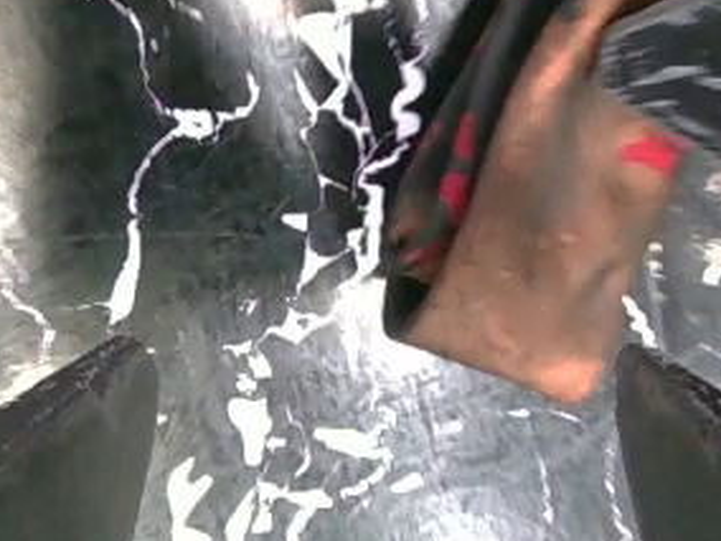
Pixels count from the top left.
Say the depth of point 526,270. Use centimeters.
16.6 cm.

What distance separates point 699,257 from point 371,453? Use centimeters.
7.8 cm.

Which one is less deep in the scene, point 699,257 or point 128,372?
Point 128,372.

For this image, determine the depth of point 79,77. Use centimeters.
16.6 cm.

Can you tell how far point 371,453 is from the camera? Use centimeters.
20.2 cm.

